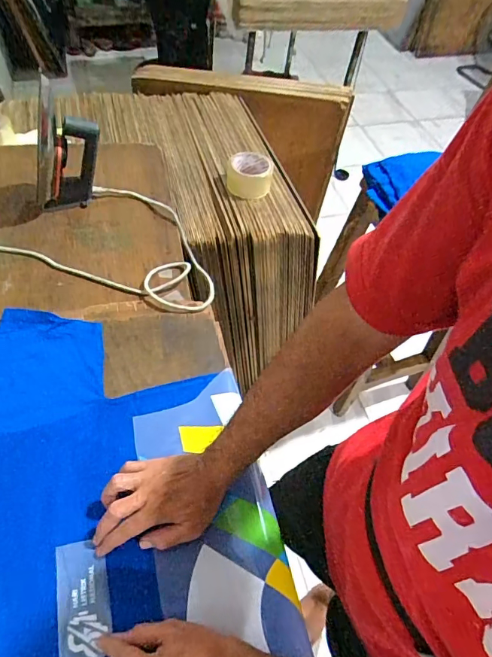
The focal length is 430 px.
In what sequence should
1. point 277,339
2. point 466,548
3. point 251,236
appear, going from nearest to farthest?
point 466,548 < point 251,236 < point 277,339

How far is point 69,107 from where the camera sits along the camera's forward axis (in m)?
1.12

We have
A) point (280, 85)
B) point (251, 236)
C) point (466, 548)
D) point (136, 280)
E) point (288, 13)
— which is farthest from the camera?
point (288, 13)

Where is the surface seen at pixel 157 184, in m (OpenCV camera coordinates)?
(-0.183, -0.291, 0.883)

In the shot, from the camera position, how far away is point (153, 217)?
841 mm

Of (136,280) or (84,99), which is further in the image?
(84,99)

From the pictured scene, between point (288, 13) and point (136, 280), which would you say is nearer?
point (136, 280)

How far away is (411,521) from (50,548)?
0.42 meters

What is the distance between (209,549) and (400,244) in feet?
1.28

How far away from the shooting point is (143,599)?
17.77 inches

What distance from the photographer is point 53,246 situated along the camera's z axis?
2.503ft

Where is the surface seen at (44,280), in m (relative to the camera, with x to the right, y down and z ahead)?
(-0.349, -0.082, 0.719)

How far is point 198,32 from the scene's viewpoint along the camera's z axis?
2.15 m

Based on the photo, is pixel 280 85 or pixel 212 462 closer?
pixel 212 462

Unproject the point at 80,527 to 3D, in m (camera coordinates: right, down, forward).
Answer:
(-0.202, 0.244, 0.490)

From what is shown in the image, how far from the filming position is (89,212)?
81.3cm

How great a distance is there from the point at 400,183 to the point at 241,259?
378 millimetres

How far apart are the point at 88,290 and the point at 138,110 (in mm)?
653

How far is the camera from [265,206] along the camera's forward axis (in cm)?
92.1

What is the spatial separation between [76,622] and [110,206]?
690 millimetres

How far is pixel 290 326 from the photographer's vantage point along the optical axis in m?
1.09

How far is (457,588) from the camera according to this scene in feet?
0.91

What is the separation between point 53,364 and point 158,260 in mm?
271
